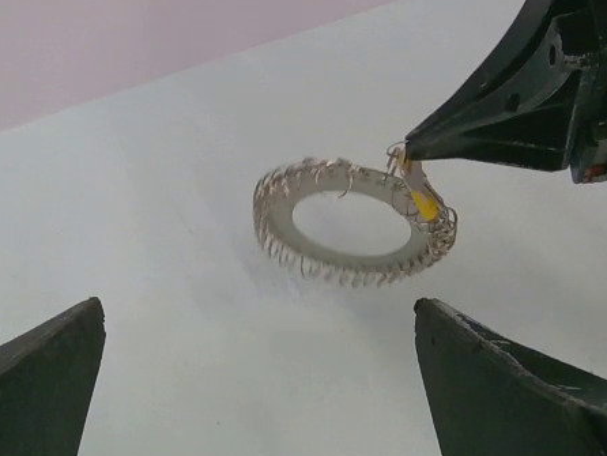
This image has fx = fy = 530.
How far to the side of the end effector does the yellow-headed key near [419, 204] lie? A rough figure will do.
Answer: Right 10 cm
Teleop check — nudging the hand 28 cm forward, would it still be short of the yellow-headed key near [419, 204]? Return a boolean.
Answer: False
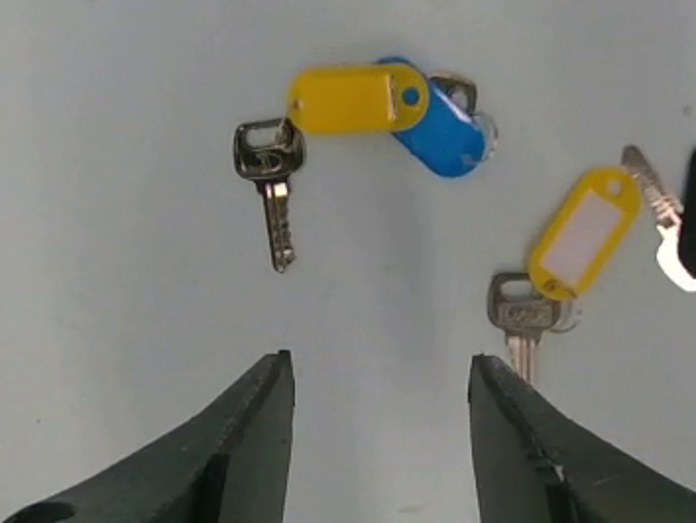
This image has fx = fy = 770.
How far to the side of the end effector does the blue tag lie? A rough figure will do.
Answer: Right 2 cm
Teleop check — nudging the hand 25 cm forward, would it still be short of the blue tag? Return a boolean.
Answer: False
